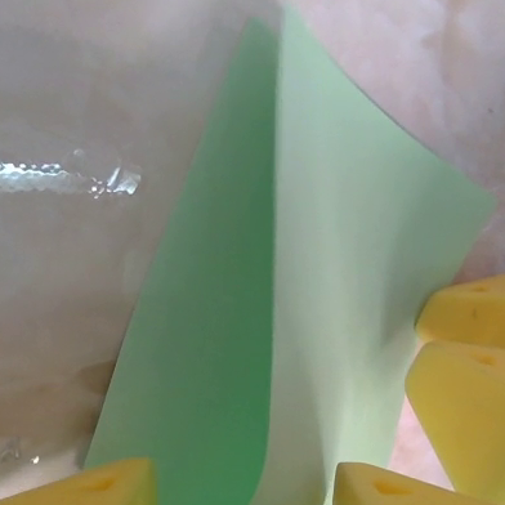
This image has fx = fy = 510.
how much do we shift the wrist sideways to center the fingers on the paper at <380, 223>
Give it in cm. 3.5 right
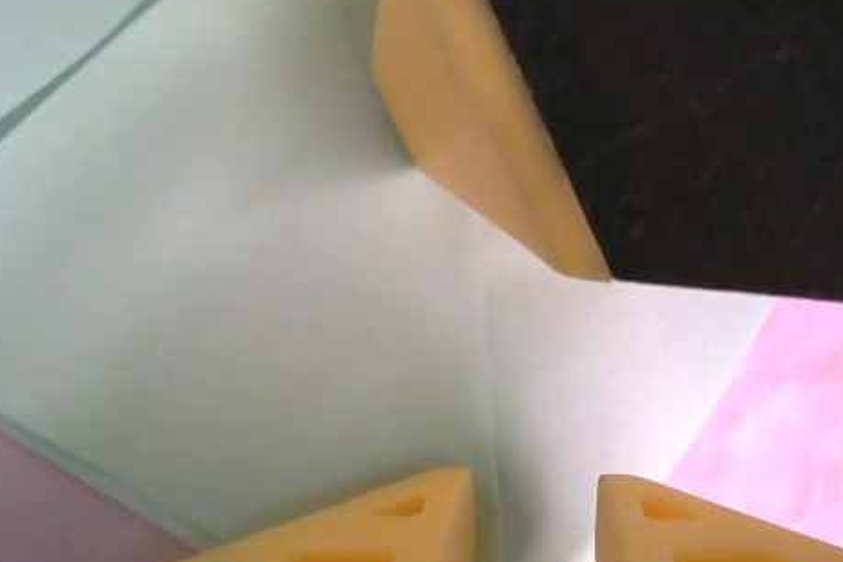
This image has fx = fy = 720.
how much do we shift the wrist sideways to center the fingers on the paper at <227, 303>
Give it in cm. 3.5 left
